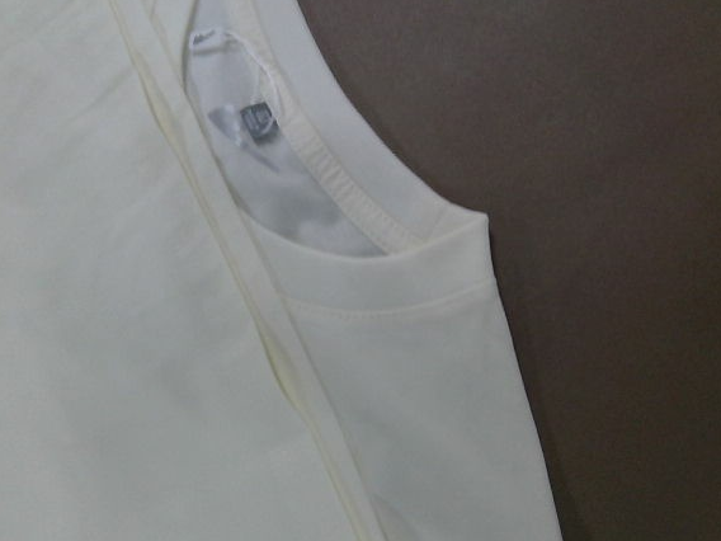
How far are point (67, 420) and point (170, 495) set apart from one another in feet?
0.183

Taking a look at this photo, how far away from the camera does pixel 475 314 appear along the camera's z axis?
196mm

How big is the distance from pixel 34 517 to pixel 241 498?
3.84 inches

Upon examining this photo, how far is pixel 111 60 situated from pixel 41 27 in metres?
0.048

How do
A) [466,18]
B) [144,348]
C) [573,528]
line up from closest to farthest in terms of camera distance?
[573,528] < [466,18] < [144,348]

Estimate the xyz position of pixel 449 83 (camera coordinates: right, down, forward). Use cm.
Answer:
(3.2, -6.8, 21.0)

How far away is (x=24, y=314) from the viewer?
10.00 inches

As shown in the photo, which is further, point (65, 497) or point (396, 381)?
point (65, 497)

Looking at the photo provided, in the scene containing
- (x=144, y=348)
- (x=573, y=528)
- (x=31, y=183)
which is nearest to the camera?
(x=573, y=528)

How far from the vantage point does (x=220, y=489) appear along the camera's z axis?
0.224 m

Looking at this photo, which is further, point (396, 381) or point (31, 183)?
point (31, 183)

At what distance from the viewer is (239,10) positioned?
0.233 metres

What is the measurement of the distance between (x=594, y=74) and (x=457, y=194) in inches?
2.40

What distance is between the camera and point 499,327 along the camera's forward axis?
195 mm

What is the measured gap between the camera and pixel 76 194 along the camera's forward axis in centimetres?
25.0

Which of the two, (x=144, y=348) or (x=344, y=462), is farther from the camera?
(x=144, y=348)

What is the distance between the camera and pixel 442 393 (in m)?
0.200

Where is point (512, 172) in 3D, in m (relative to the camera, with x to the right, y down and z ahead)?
(0.052, -0.034, 0.202)

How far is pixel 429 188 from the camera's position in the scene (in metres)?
0.207

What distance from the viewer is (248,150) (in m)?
0.228

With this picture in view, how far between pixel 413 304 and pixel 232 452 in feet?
0.295

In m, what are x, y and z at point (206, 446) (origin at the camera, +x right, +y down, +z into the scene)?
(-0.059, 0.067, 0.227)

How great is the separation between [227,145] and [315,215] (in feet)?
0.156
